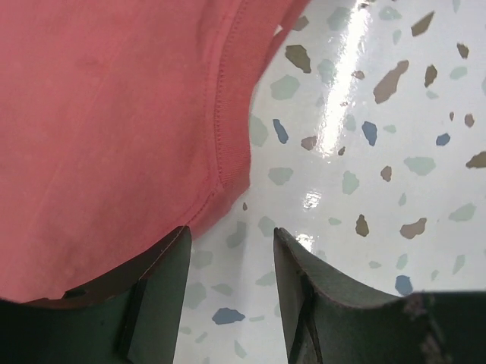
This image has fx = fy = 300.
**Question:** Determine if the coral t-shirt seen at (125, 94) is positioned left of the end effector.
**Answer:** yes

**Question:** distance from camera to the coral t-shirt? Answer in a sentence.
**Answer:** Along the camera's viewing axis, the coral t-shirt is 0.163 m out.

